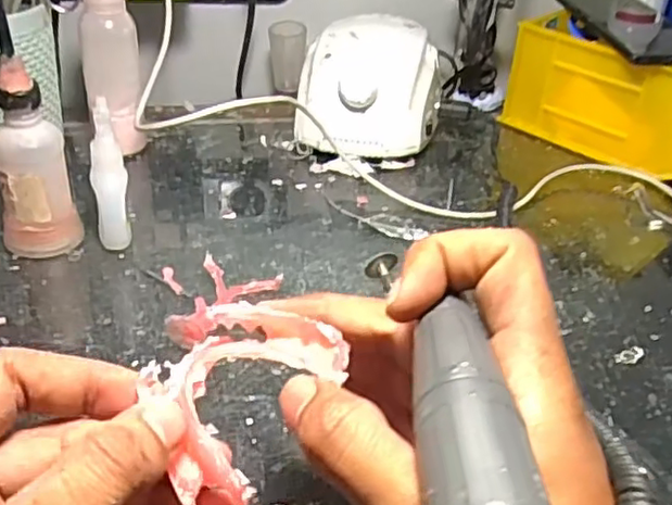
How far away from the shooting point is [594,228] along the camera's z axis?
0.481m

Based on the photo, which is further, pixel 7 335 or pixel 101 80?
pixel 101 80

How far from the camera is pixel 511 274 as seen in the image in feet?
0.655

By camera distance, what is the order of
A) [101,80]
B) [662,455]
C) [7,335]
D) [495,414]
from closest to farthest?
[495,414] < [662,455] < [7,335] < [101,80]

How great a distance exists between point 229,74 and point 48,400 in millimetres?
449

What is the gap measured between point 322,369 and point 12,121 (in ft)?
0.826

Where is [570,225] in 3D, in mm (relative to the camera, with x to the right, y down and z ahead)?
(162, -19, 483)

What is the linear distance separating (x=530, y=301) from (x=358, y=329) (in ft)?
0.193

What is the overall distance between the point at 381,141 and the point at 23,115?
24.4cm

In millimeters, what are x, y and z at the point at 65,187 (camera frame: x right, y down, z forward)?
(-154, -37, 403)

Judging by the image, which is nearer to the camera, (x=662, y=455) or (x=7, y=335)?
(x=662, y=455)

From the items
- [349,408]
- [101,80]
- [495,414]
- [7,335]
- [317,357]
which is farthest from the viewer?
[101,80]

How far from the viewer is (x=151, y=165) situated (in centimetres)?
51.2

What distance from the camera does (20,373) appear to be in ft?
0.668

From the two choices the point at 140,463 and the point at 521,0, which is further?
the point at 521,0

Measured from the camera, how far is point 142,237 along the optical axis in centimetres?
43.3

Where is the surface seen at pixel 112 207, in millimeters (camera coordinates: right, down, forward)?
(-129, -26, 408)

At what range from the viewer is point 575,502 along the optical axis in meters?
0.171

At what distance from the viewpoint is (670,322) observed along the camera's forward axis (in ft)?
1.307

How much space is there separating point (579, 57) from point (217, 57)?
29.6cm

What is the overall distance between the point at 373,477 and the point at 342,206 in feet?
1.049

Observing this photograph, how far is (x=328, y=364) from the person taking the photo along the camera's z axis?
0.704 feet

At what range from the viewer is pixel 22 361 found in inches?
8.11
